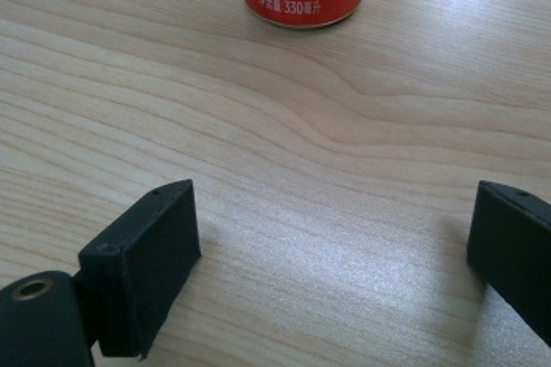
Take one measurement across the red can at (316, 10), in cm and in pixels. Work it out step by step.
Physical size: about 4.4 cm
Endpoints: (252, 10), (354, 10)
Size in pixels = 354 - 252 = 102 px
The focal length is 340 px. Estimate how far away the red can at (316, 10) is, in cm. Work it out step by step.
Distance from the camera = focal length * physical size / size in pixels = 340 * 4.4 / 102 = 14.7 cm
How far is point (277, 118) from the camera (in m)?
0.13
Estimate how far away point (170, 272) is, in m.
0.07
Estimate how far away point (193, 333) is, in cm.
9.1
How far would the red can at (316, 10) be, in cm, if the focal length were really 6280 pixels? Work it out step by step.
Distance from the camera = focal length * physical size / size in pixels = 6280 * 4.4 / 102 = 270.9 cm
